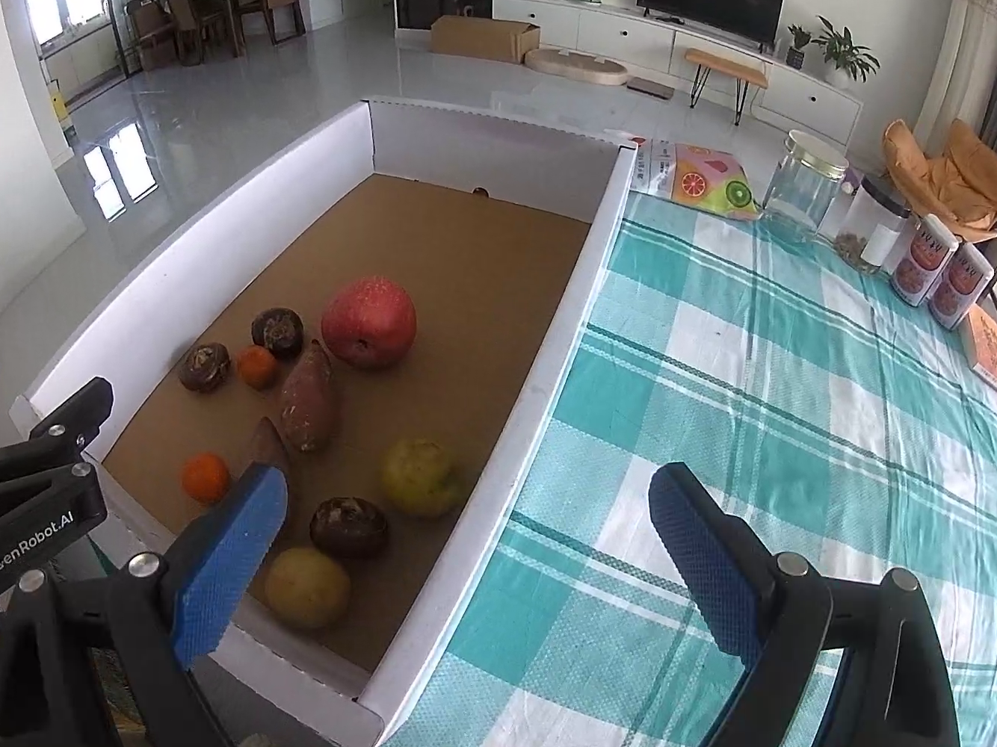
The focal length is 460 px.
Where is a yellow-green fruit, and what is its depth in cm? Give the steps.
Location: (422, 476)
Endpoints: (383, 489), (458, 471)
Size in the image = √((458 - 383)² + (489 - 471)²) = 77 px
True size ≈ 4.4 cm
Depth = focal length × true size / size in the image = 460 × 4.4 / 77 = 26.3 cm
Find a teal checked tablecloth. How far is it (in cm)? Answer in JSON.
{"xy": [794, 421], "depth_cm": 31.1}
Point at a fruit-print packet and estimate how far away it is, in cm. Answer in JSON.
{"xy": [705, 178], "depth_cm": 48.1}
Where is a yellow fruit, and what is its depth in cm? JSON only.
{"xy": [308, 587], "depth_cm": 20.4}
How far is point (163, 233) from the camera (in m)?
1.43
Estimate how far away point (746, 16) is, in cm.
176.5
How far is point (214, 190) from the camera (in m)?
1.59
